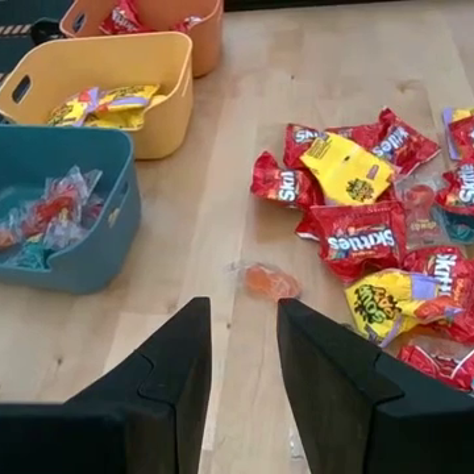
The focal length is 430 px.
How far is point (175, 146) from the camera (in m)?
0.471
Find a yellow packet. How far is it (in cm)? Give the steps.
Pixel: (354, 173)
Endpoints: (308, 150), (381, 194)
Apparent size = sqrt((381 - 308)**2 + (194 - 150)**2) = 85 px
Actual size ~ 7.9 cm
Depth = focal length * actual size / apparent size = 430 * 7.9 / 85 = 40.0 cm
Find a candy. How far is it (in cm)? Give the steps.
Pixel: (360, 232)
Endpoints: (320, 245), (404, 239)
Apparent size = sqrt((404 - 320)**2 + (245 - 239)**2) = 84 px
Actual size ~ 6.9 cm
Depth = focal length * actual size / apparent size = 430 * 6.9 / 84 = 35.3 cm
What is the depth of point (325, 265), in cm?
36.1
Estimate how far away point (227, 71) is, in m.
0.565
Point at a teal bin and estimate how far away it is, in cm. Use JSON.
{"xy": [0, 158], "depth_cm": 44.0}
